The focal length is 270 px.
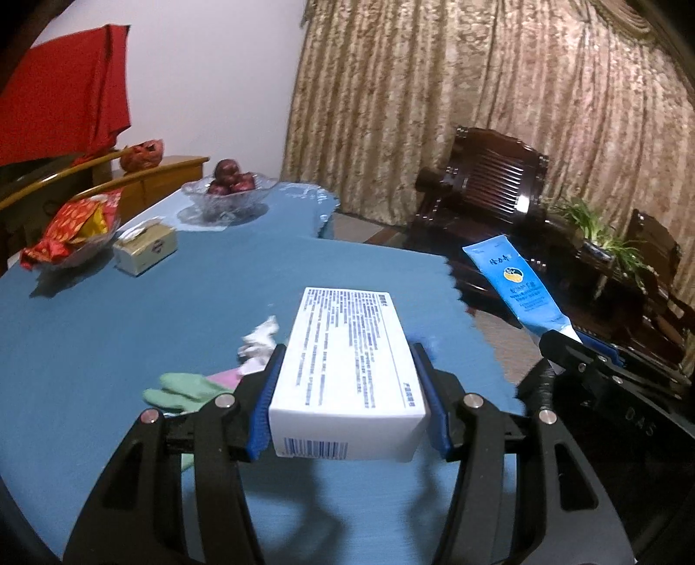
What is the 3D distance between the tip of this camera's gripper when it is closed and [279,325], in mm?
235

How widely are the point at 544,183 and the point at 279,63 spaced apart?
235.4cm

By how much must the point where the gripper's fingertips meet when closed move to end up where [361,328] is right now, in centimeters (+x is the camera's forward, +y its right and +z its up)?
(-0.4, 0.6, 1.4)

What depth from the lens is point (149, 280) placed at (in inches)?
14.82

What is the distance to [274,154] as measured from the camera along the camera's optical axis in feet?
7.418

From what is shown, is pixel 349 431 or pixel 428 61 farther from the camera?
pixel 428 61

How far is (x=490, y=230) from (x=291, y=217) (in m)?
1.321

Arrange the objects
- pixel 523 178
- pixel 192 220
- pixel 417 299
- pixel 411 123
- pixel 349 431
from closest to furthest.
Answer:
pixel 349 431
pixel 417 299
pixel 192 220
pixel 523 178
pixel 411 123

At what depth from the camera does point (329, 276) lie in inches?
18.02

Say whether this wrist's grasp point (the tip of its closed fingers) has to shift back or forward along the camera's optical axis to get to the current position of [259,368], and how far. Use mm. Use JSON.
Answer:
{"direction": "forward", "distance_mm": 114}

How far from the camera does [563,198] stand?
139.9cm

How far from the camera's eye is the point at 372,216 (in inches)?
91.40

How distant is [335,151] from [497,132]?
1.376 m

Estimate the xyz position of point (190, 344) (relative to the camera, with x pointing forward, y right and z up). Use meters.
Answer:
(0.287, -0.200, -0.074)

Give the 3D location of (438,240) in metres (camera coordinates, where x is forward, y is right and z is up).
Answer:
(1.316, 0.455, 0.234)

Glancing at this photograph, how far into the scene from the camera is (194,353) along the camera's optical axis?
0.910ft

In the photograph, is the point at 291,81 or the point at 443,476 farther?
the point at 291,81

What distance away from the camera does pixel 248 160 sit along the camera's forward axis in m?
1.975

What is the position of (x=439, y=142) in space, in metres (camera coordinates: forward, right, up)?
(1.762, 0.684, 1.097)

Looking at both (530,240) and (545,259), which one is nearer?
(545,259)

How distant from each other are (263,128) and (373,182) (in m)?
1.100

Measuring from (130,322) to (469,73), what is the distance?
2311 mm

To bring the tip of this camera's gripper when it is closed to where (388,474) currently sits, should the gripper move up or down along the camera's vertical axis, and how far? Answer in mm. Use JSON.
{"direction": "down", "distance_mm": 136}

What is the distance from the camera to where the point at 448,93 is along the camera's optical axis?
60.71 inches

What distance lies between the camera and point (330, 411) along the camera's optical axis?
3.03 inches

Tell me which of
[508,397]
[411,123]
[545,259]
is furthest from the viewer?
[411,123]

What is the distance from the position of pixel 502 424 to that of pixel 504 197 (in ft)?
6.225
